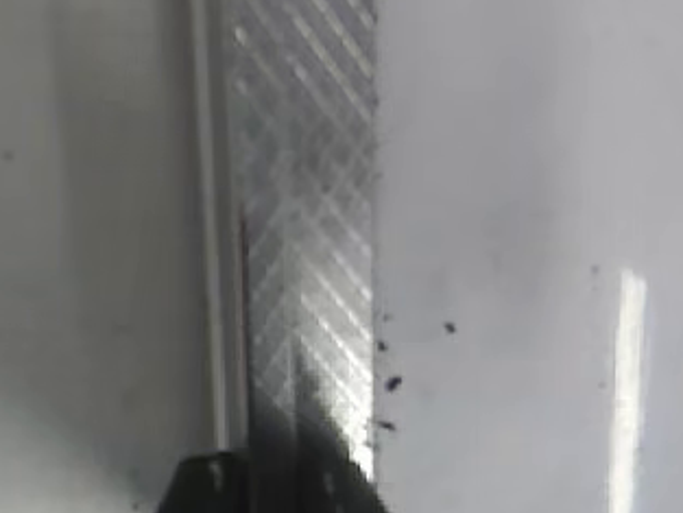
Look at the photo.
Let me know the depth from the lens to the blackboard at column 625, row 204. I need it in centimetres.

13.3 centimetres

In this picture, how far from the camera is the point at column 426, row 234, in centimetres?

12.5 centimetres

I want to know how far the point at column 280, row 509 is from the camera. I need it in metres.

0.115 metres

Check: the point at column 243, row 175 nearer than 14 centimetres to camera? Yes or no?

yes

